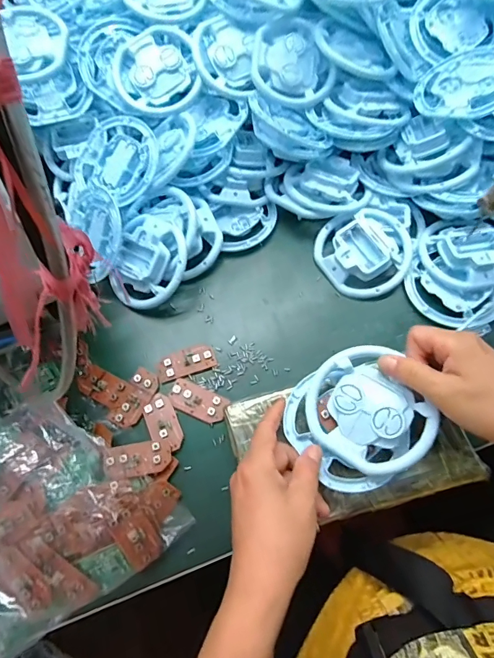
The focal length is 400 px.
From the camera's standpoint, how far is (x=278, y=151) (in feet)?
1.503

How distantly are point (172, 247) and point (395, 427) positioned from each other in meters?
0.284

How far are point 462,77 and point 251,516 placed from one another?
1.590ft

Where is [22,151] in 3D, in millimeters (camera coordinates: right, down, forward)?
(-86, -68, 154)

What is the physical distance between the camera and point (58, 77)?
46.1cm

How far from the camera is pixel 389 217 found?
45.2cm

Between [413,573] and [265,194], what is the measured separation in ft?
1.321

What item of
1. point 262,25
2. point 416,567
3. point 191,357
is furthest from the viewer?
point 262,25

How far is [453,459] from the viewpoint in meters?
0.353

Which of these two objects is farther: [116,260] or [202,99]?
[202,99]

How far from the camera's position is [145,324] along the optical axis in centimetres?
44.0

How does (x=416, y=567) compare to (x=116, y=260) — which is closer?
(x=416, y=567)

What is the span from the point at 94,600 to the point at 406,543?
0.981 feet

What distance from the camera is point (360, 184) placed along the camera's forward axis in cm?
48.2

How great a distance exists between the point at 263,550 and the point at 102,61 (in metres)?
0.527

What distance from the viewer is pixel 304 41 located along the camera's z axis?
46.9 cm

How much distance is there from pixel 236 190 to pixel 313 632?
467mm

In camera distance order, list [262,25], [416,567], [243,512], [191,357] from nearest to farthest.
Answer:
[243,512] → [416,567] → [191,357] → [262,25]

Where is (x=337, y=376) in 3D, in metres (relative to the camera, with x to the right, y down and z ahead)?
(0.082, 0.043, 0.367)

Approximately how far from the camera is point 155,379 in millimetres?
414

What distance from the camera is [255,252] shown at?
0.477 meters

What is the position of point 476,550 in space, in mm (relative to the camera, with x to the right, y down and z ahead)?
(215, 208, 375)

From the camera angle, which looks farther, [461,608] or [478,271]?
[478,271]
